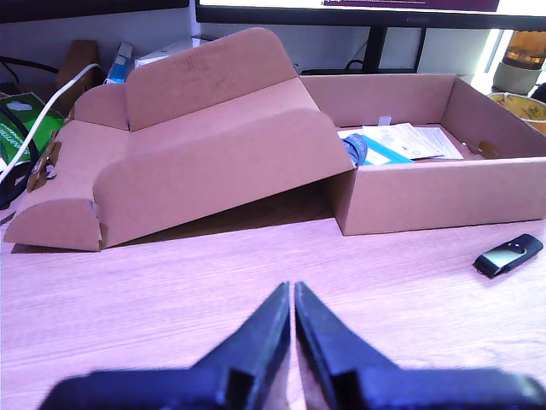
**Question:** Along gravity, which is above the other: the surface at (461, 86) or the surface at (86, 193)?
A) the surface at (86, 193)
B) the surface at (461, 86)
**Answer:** B

